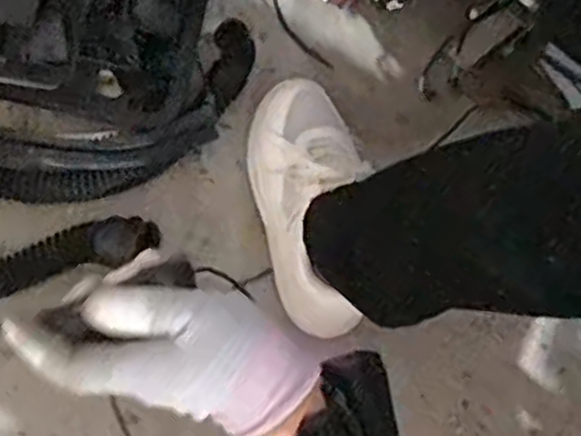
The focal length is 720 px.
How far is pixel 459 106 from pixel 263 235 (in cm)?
25.5

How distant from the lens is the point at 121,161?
75.6 cm

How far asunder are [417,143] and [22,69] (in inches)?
17.55

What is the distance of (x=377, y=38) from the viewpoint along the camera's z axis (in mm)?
839

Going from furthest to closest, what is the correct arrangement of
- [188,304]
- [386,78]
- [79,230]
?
[386,78] > [79,230] > [188,304]

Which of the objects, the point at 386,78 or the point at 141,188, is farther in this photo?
the point at 386,78

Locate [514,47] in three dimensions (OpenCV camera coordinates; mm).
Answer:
(226, -178, 785)

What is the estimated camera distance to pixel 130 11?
754mm

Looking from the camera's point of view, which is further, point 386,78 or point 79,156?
point 386,78

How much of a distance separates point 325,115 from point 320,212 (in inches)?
4.71

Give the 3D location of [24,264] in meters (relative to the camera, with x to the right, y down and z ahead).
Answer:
(-0.278, 0.050, 0.728)

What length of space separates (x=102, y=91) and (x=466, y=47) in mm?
391

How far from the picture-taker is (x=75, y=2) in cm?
73.8

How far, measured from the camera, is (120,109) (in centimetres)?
75.8

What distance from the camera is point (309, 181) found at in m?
0.712

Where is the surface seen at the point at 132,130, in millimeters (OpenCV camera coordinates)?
(-170, -95, 761)

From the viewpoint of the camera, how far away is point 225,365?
0.363 metres

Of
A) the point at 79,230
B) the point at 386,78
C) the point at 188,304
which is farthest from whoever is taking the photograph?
the point at 386,78

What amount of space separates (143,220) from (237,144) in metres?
0.135

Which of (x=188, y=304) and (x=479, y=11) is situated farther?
(x=479, y=11)

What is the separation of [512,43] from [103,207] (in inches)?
17.96

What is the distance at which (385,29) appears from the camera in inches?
32.42

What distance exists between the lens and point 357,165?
0.733 metres
